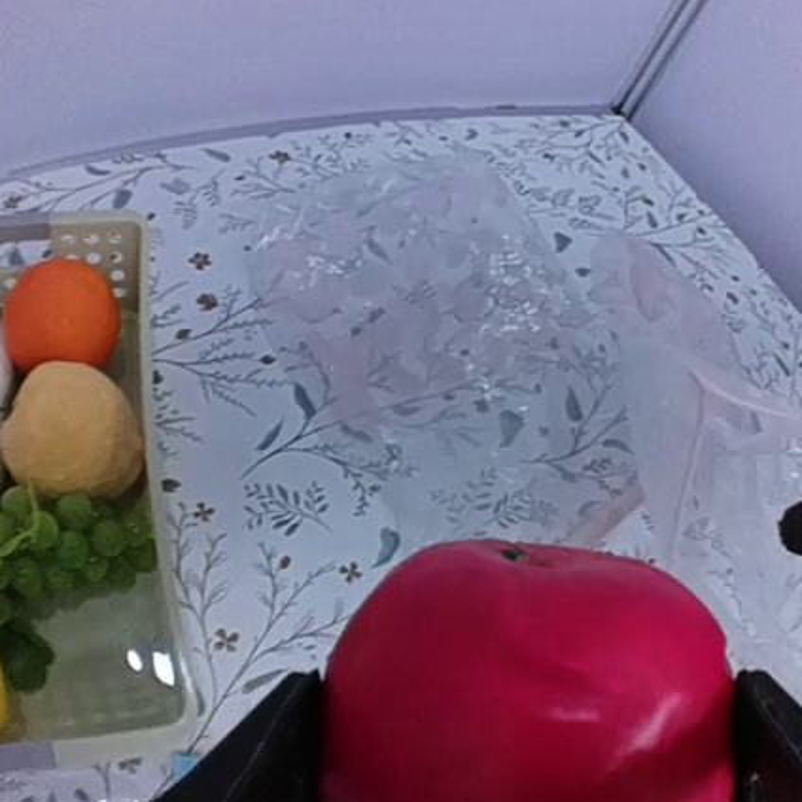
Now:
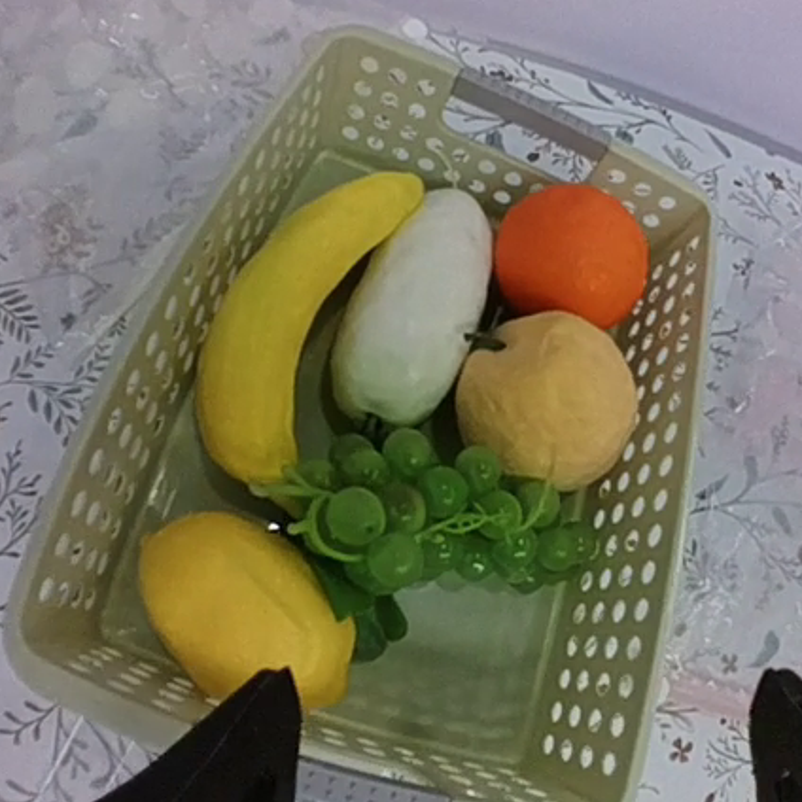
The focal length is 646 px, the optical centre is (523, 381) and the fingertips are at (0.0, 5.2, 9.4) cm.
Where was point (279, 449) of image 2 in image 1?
out of view
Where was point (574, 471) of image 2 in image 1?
[85, 474]
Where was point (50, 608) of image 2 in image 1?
out of view
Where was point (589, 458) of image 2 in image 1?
[89, 459]
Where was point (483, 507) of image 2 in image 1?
[24, 529]
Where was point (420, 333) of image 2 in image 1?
out of view
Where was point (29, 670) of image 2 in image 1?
out of view
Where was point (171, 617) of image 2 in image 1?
out of view
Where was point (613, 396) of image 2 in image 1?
[88, 407]
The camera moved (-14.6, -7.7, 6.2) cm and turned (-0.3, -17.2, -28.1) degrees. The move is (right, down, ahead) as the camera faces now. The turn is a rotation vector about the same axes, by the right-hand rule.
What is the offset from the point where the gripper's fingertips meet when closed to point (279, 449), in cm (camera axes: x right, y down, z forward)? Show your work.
In image 1: out of view, so can't triangulate
Estimated depth: about 21.5 cm
Right of the camera: about -8.6 cm
Down from the camera: about 2.4 cm
From the fingertips = (right, down, depth) - fingertips = (-8.6, 2.4, 21.5) - (0.0, 5.2, 9.4) = (-8.6, -2.8, 12.1) cm
Between the fingers? no
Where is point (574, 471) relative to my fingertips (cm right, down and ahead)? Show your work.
In image 1: (85, 474)
Lens distortion: too large to triangulate
Estimated depth: about 25.4 cm
Right of the camera = (x - centre x) * depth / focal length = (574 - 523) * 25.4 / 646 = 2.0 cm
Down from the camera = (y - centre y) * depth / focal length = (471 - 381) * 25.4 / 646 = 3.5 cm
From the fingertips = (right, down, depth) - fingertips = (2.0, 3.5, 25.4) - (0.0, 5.2, 9.4) = (2.0, -1.7, 16.0) cm
Between the fingers? no
